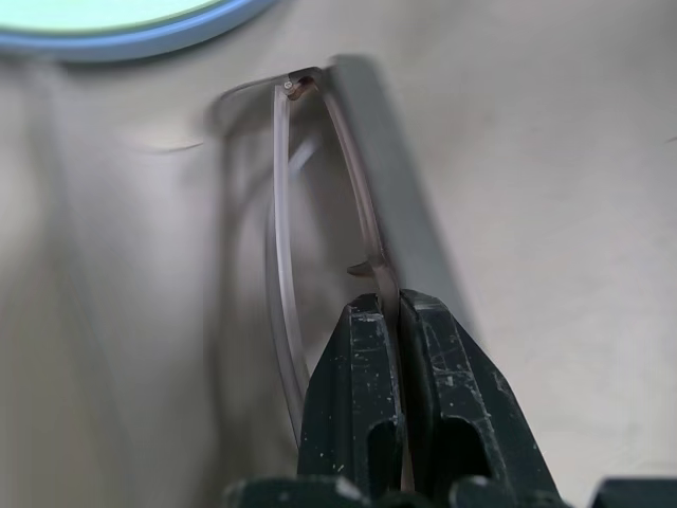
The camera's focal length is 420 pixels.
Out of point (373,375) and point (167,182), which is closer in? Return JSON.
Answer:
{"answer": "point (373,375)"}
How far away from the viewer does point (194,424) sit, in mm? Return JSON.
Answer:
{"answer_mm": 129}
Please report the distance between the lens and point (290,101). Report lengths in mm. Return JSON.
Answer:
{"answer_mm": 157}
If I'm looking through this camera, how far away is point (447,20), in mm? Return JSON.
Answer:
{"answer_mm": 172}
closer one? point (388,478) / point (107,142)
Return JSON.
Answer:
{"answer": "point (388,478)"}
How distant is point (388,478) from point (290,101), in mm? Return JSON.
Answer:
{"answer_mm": 135}
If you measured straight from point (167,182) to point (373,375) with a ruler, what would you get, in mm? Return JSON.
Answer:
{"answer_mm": 110}
